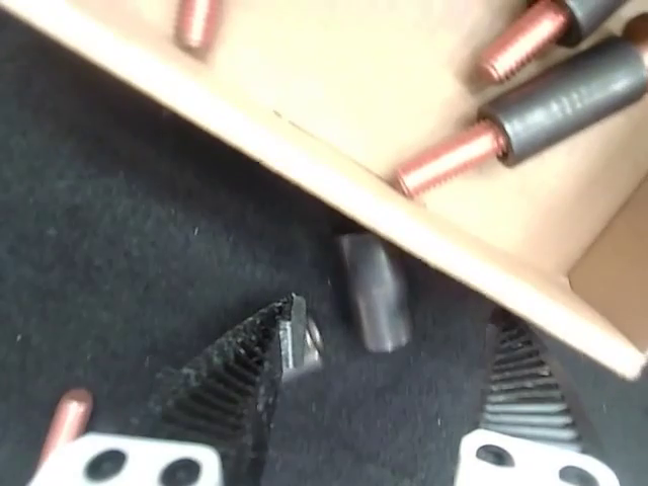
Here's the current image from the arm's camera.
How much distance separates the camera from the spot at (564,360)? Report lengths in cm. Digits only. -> 15.4
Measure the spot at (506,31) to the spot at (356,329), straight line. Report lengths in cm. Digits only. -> 9.1
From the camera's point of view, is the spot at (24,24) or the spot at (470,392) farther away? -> spot at (470,392)
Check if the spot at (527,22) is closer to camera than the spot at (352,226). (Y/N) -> Y
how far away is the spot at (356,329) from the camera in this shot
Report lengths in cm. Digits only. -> 14.4
